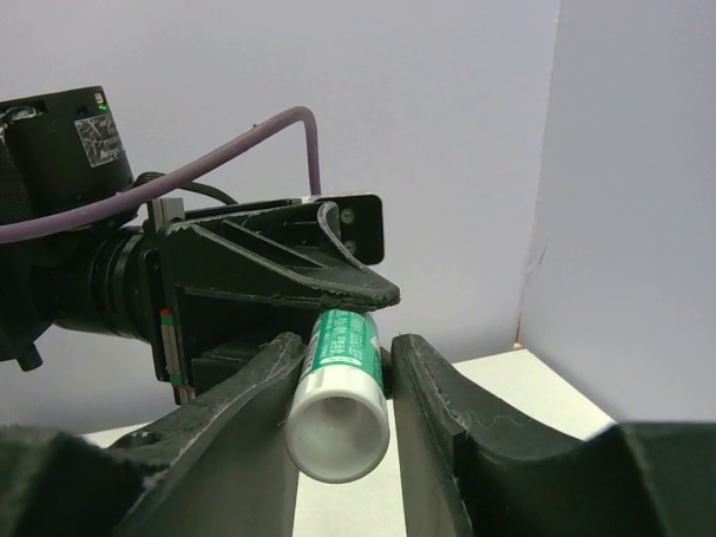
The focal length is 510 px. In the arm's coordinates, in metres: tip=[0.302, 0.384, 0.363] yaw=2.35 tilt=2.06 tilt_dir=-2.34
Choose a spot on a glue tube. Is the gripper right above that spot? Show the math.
Glue tube: at (336, 431)
Going straight down, the gripper lands at: (349, 345)
Error right in the picture ≈ -0.001 m
Error up in the picture ≈ -0.051 m
Picture right, in the arm's axes = (cos(yaw), sin(yaw)) = (cos(2.35), sin(2.35)) = (-0.703, 0.711)
Picture up, in the arm's axes = (-sin(yaw), cos(yaw)) = (-0.711, -0.703)
Move = error right * picture right + error up * picture up = -0.001 * (-0.703, 0.711) + (-0.051) * (-0.711, -0.703) = (0.037, 0.035) m
Target = tip + move = (0.302, 0.384) + (0.037, 0.035) = (0.339, 0.419) m
Distance to move = sqrt(0.037^2 + 0.035^2) = 0.051 m
Lined up (within 0.02 m)? 0.051 >= 0.02, so no
